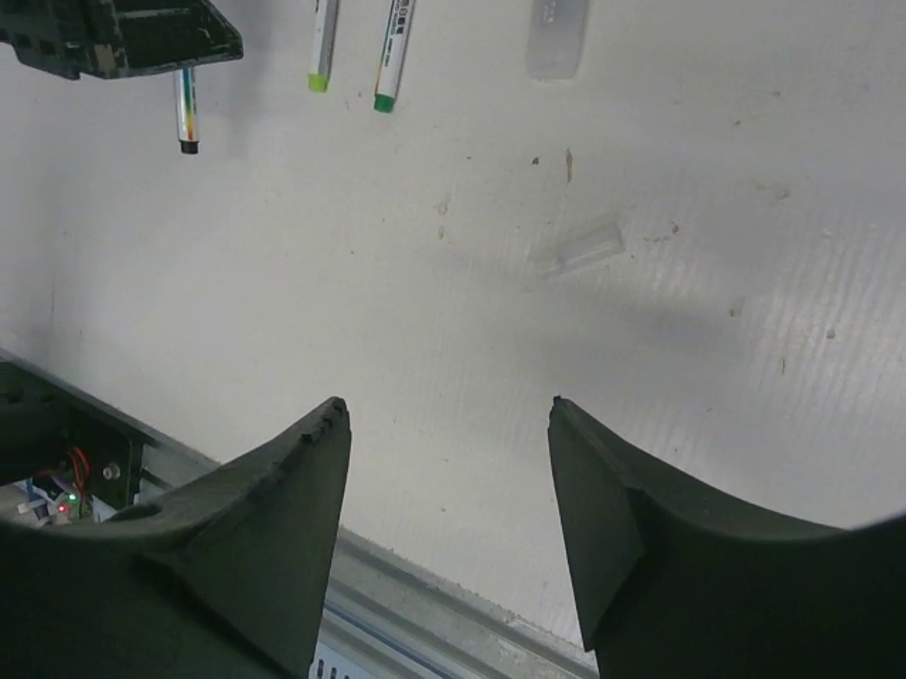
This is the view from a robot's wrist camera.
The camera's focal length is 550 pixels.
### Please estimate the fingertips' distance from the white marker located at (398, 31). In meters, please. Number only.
0.220

